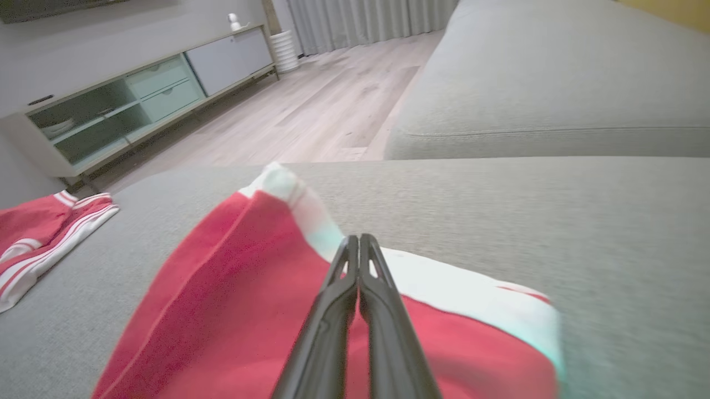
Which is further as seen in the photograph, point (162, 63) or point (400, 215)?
point (162, 63)

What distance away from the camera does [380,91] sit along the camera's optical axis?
170.9 cm

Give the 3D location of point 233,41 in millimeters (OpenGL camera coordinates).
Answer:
(-993, 1479, -2192)

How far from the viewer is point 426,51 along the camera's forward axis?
2255 millimetres

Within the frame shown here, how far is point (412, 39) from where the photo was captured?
2831 millimetres

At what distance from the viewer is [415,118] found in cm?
43.9

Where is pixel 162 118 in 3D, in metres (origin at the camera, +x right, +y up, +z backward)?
(-1.274, 0.683, -1.775)

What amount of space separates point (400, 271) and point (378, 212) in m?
0.076

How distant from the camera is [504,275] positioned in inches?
5.68

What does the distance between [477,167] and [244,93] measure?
2926 millimetres

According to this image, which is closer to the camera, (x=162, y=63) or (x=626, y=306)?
(x=626, y=306)

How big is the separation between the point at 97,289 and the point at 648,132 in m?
0.589

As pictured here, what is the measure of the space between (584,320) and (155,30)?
9.257 feet

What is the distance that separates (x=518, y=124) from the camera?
0.361 meters

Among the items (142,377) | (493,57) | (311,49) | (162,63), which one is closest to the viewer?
(142,377)

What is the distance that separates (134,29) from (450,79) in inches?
95.80

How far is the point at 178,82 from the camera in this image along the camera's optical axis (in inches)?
72.11

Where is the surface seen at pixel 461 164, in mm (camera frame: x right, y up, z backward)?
(99, 54, -255)

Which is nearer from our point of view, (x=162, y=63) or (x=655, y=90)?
(x=655, y=90)

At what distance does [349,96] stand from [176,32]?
1546 millimetres

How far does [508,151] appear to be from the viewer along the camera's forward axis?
365 mm

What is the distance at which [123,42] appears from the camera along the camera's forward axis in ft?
5.816

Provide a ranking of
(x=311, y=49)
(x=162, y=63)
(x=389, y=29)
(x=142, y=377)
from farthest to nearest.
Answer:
1. (x=311, y=49)
2. (x=389, y=29)
3. (x=162, y=63)
4. (x=142, y=377)
